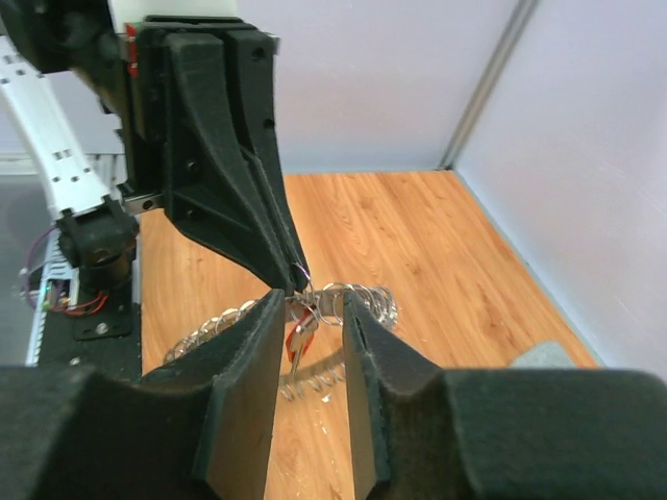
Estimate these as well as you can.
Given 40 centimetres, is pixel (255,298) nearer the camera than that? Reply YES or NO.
NO
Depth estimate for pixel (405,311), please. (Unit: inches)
26.6 inches
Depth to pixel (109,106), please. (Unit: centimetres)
21.1 centimetres
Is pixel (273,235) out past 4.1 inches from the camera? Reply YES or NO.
YES
